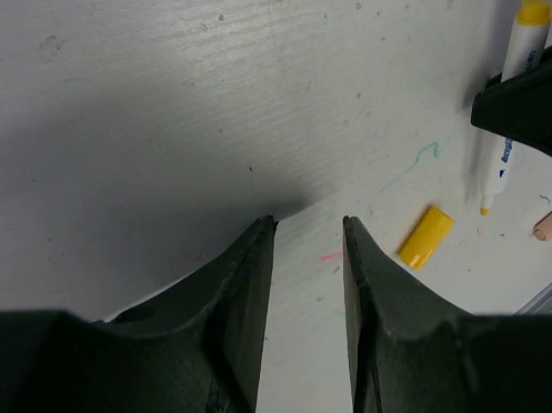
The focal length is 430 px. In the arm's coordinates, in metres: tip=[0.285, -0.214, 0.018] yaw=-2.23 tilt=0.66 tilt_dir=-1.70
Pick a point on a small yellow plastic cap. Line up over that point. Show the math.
Small yellow plastic cap: pixel (435, 223)
Where the gripper would land: (296, 205)
Error right in the image ≈ 0.074 m
Error up in the image ≈ -0.040 m
Image right, in the arm's axes = (cos(yaw), sin(yaw)) = (cos(-2.23), sin(-2.23)) = (-0.612, -0.790)
Image up, in the arm's axes = (-sin(yaw), cos(yaw)) = (0.790, -0.612)
Move = error right × image right + error up × image up = 0.074 × (-0.612, -0.790) + (-0.040) × (0.790, -0.612) = (-0.077, -0.034) m
Goal = tip + move = (0.285, -0.214) + (-0.077, -0.034) = (0.208, -0.248) m
Distance to move = √((-0.077)² + (-0.034)²) = 0.084 m
Lined up before the move (within 0.02 m)? 0.084 ≥ 0.02, so no
